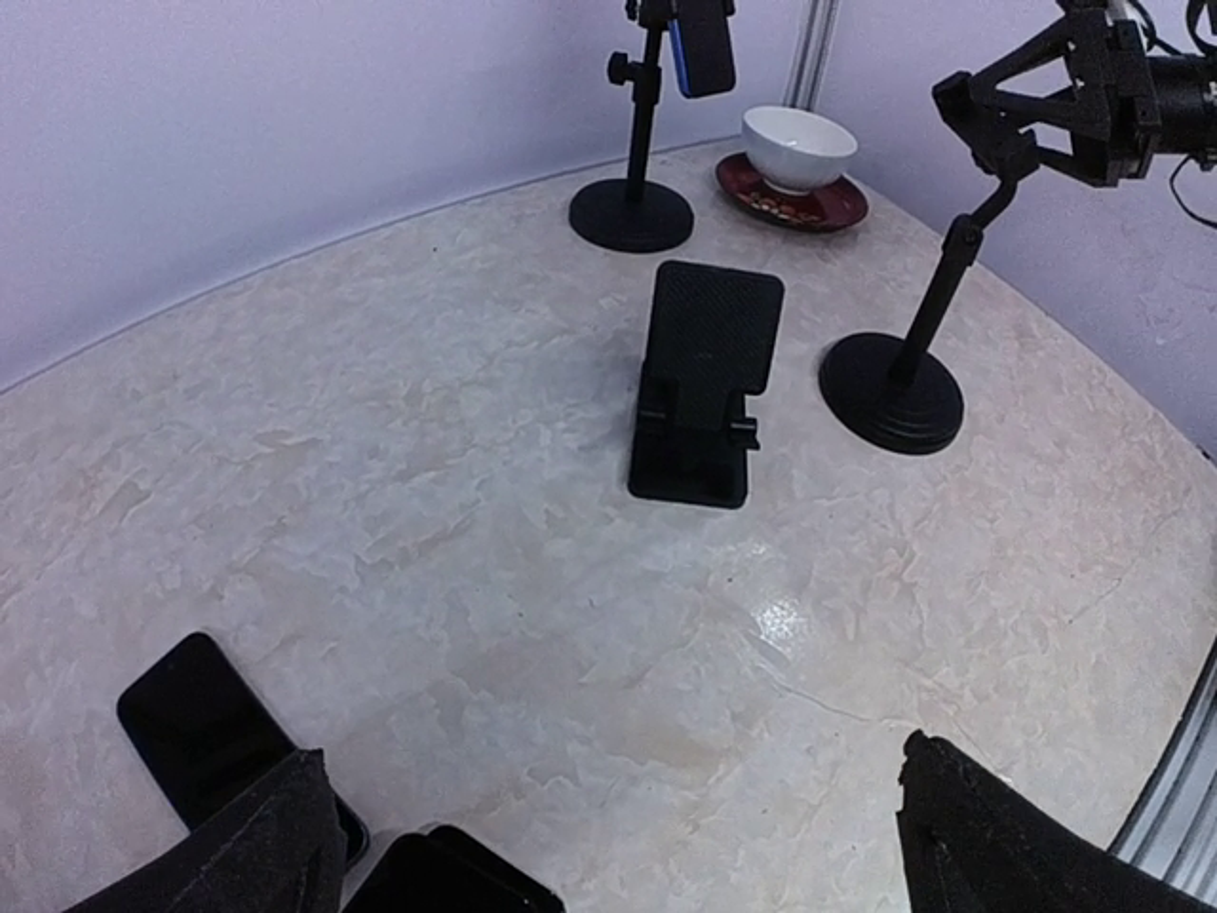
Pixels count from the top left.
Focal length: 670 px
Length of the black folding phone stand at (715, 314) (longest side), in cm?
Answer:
Around 13.5 cm
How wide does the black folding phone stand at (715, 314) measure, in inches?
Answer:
Around 2.6 in
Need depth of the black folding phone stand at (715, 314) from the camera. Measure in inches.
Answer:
Around 13.7 in
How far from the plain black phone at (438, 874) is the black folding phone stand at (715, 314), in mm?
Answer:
Around 301 mm
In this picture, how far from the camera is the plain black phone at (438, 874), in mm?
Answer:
Around 238 mm
